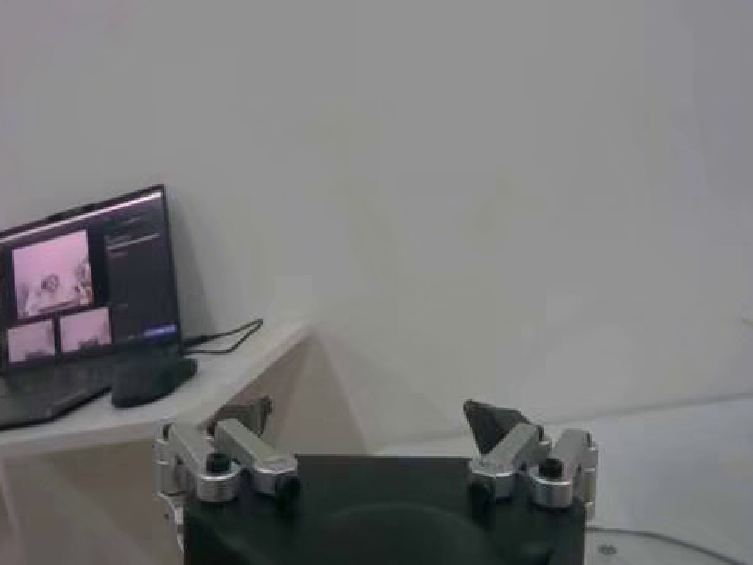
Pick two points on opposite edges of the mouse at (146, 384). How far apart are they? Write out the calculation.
True size ≈ 8.7 cm
Edge pixels: (111, 395), (195, 371)
Size in pixels = √((195 − 111)² + (395 − 371)²) = 87 px
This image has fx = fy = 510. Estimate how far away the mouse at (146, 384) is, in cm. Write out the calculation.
Depth = focal length × true size ÷ size in pixels = 510 × 8.7 ÷ 87 = 51.0 cm
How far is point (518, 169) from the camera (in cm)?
66.5
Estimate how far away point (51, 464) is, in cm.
89.5
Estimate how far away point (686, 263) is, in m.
0.638
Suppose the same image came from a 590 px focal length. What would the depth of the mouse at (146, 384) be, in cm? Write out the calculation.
Depth = focal length × true size ÷ size in pixels = 590 × 8.7 ÷ 87 = 59.0 cm
